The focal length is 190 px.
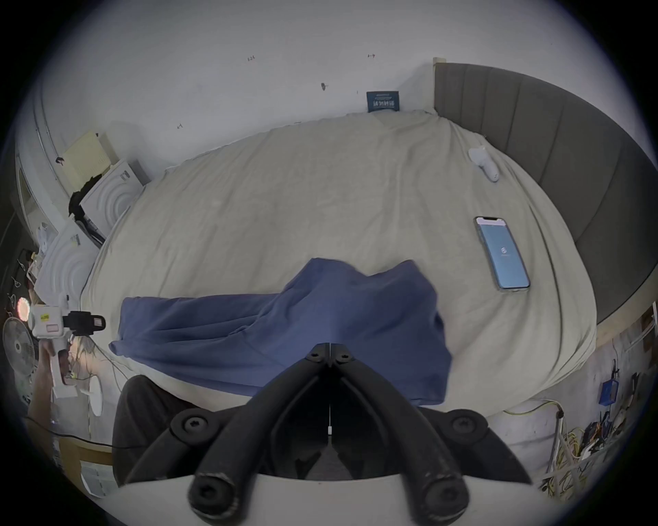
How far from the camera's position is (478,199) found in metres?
0.301

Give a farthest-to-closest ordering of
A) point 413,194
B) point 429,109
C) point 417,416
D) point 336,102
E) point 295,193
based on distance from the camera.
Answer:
point 336,102 > point 429,109 > point 295,193 > point 413,194 > point 417,416

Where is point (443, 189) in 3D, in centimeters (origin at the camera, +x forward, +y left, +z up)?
(33.0, -23.0, 14.7)

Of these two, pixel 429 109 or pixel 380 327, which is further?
pixel 429 109

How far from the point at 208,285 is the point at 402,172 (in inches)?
17.78

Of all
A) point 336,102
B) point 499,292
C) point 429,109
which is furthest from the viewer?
point 336,102

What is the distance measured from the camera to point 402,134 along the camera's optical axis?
0.504 metres

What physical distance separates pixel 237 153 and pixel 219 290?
69.2cm

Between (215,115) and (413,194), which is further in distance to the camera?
(215,115)

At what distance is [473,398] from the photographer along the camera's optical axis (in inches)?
5.67

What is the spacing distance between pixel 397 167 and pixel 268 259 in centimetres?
33.8

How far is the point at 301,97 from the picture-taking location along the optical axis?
800 mm

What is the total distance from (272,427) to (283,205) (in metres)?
0.386

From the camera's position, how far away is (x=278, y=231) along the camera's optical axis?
34.4 cm

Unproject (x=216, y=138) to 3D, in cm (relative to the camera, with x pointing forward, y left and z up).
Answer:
(95.4, 72.8, 80.8)

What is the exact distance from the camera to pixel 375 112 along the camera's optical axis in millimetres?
786

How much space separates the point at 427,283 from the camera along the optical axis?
214 mm

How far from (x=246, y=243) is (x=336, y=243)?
6.67 inches

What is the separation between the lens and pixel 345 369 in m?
0.079

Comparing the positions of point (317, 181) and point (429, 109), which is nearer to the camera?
point (317, 181)

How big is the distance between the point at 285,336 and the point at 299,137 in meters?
0.718

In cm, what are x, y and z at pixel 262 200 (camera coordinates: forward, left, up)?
(41.2, 15.2, 14.4)

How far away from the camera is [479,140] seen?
399mm
